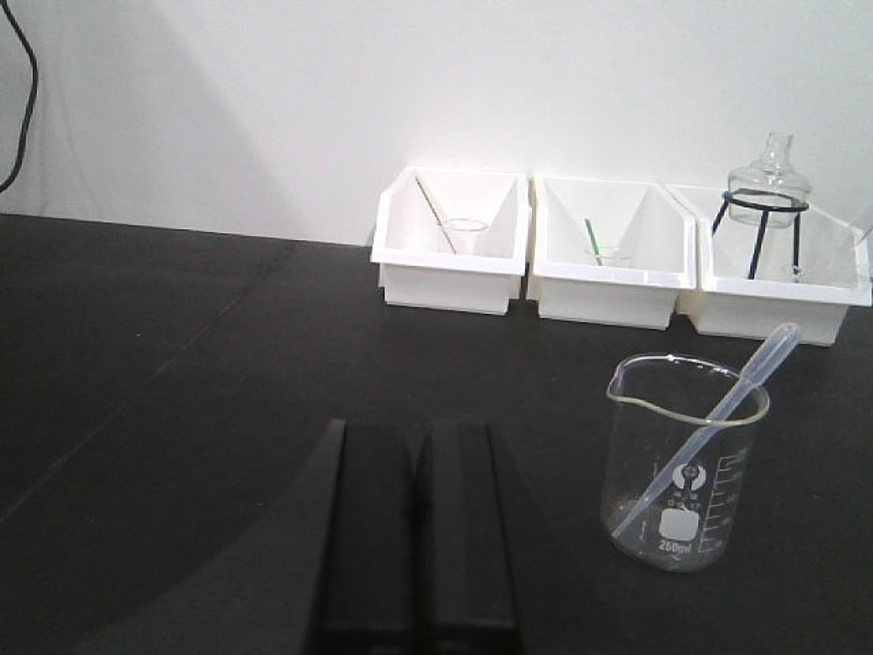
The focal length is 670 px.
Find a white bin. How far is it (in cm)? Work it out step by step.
Position in the image: (577, 285)
Edges: (534, 248), (694, 258)
Span in pixels = √((694 - 534)² + (258 - 248)²) = 160 px
Physical span ≈ 15.2 cm
Depth = focal length · physical span / span in pixels = 670 · 15.2 / 160 = 63.6 cm
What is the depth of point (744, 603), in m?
0.347
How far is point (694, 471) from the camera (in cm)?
33.9
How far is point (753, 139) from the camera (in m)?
0.819
